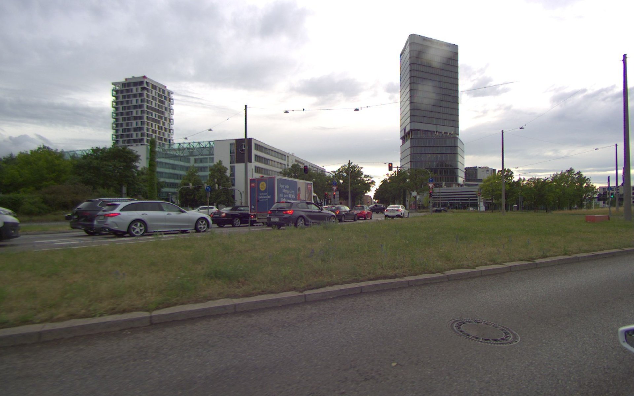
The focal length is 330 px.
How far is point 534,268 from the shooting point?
6975 millimetres

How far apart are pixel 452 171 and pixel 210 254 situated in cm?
3844

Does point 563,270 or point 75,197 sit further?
point 75,197

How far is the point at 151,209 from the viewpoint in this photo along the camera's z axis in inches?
528

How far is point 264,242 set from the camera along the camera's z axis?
26.7 feet

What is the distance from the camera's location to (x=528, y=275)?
647 cm

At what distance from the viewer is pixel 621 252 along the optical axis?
933cm

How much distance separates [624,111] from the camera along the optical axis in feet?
78.5

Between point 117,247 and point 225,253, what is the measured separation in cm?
270

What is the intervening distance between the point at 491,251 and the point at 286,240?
16.9 ft

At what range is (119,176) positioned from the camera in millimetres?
62862

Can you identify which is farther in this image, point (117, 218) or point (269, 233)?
point (117, 218)

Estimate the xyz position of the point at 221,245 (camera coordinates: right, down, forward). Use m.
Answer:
(-2.23, 0.99, 7.43)

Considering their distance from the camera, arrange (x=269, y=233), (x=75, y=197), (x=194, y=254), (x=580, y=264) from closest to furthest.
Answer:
(x=194, y=254) < (x=580, y=264) < (x=269, y=233) < (x=75, y=197)

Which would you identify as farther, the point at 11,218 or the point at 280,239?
the point at 11,218

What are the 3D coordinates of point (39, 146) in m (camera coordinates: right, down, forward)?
(-57.00, -10.67, 66.26)

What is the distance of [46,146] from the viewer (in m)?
61.6

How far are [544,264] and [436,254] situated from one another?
2.53 metres

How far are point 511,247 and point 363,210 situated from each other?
23884 millimetres

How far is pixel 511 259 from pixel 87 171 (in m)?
64.8

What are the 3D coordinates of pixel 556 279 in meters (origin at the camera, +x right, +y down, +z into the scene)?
(4.39, 1.41, 6.02)

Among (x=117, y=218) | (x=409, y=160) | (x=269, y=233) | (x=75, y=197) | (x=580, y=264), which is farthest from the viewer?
(x=75, y=197)

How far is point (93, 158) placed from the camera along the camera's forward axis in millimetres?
54906
